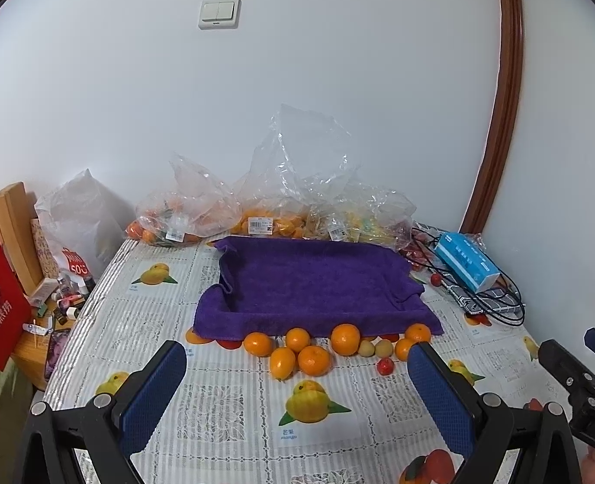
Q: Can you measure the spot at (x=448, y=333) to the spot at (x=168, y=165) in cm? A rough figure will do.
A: About 72 centimetres apart.
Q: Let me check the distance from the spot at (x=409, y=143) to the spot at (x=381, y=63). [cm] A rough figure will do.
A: Looks like 23 centimetres.
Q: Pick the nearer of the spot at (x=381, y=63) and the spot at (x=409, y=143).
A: The spot at (x=381, y=63) is nearer.
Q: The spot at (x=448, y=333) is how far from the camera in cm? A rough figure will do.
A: Maybe 40 centimetres.
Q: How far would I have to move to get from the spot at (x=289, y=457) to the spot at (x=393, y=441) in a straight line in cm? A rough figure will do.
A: I'd say 12 centimetres.
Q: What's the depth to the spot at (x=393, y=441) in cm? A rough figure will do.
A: The spot at (x=393, y=441) sits about 23 centimetres away.
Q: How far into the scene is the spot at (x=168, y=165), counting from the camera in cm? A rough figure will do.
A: Around 59 centimetres.
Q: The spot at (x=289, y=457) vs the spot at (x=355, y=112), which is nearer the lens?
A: It's the spot at (x=289, y=457).
